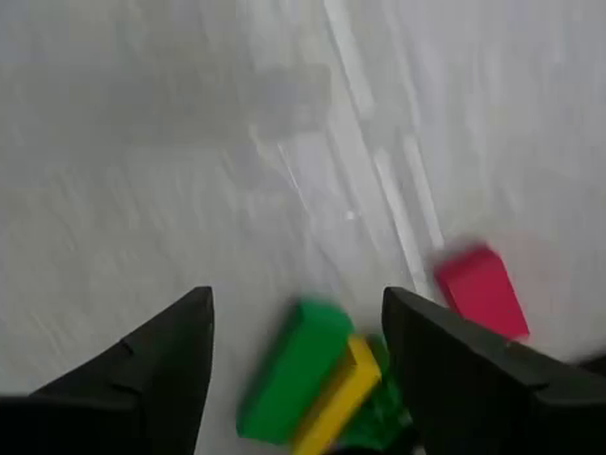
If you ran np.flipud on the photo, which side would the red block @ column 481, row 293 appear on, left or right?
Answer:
Right.
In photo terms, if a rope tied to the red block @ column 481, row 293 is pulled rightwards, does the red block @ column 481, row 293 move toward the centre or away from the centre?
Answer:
Away from the centre.
